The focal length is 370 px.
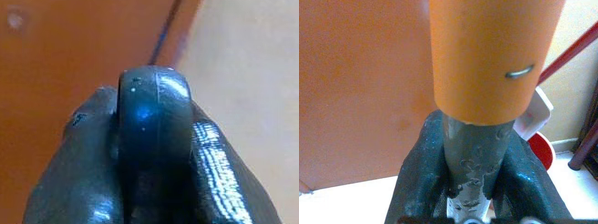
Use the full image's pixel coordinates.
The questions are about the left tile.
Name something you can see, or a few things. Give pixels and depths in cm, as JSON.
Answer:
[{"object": "round black grip", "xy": [152, 113], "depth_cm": 6.7}]

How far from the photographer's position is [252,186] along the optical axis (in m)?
0.066

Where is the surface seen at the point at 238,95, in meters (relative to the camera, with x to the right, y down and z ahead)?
(0.133, -0.026, 0.574)

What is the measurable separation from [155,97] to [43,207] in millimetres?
27

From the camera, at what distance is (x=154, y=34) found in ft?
2.090

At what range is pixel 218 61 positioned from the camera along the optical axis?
586 millimetres

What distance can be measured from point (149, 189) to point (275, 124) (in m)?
0.524

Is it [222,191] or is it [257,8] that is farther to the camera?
[257,8]

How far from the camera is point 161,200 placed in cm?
7.1

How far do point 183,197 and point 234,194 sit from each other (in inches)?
0.40

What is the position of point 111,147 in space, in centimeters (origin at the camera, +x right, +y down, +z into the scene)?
(-0.7, 0.7, 6.8)

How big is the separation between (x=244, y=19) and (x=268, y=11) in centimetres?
3.6

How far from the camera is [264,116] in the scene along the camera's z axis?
564mm

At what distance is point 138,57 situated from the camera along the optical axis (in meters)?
0.641

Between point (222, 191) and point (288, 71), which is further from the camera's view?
point (288, 71)

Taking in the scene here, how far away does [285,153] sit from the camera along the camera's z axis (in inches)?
21.95

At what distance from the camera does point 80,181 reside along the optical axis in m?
0.061
